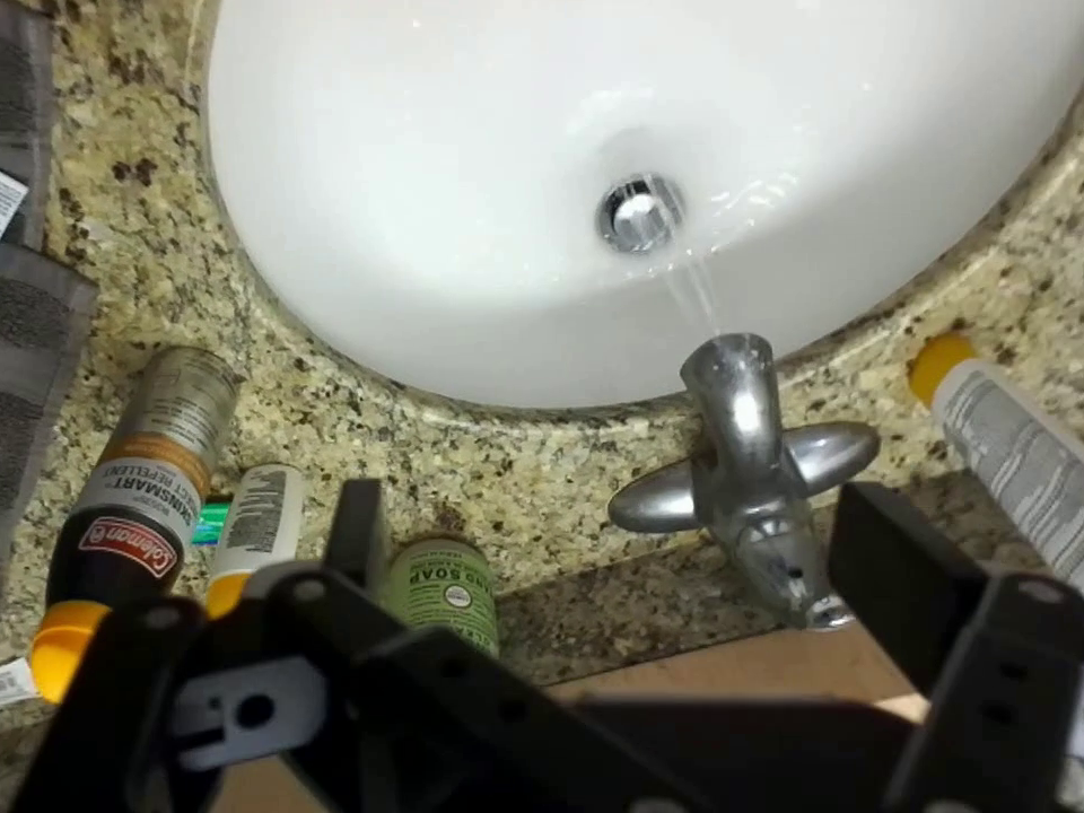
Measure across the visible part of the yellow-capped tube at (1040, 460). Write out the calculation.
Real size ≈ 4.7 cm
Edge pixels: (999, 507), (1069, 429)
Apparent size = √((1069 − 999)² + (507 − 429)²) = 105 px
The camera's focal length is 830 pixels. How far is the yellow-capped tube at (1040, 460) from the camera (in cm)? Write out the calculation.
Depth = focal length × real size ÷ apparent size = 830 × 4.7 ÷ 105 = 37.2 cm
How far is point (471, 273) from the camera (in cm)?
45.5
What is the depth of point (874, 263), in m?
0.44
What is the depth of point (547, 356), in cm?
48.3
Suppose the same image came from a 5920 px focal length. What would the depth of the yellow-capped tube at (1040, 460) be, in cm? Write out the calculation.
Depth = focal length × real size ÷ apparent size = 5920 × 4.7 ÷ 105 = 265.0 cm
